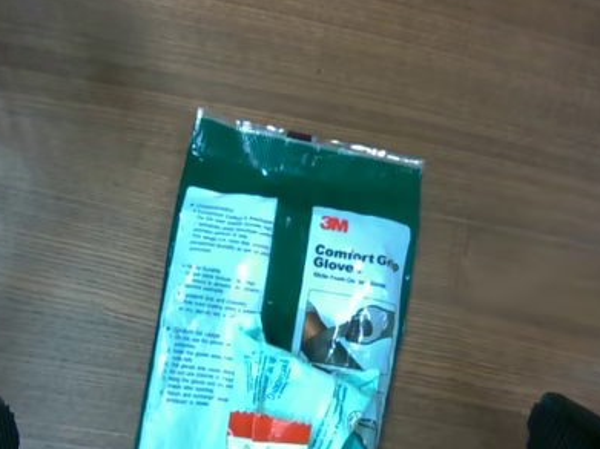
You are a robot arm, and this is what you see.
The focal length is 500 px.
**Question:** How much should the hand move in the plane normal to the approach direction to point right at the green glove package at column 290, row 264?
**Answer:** right 0.7 cm, down 5.4 cm

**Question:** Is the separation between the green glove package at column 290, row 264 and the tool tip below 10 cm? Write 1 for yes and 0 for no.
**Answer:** 0

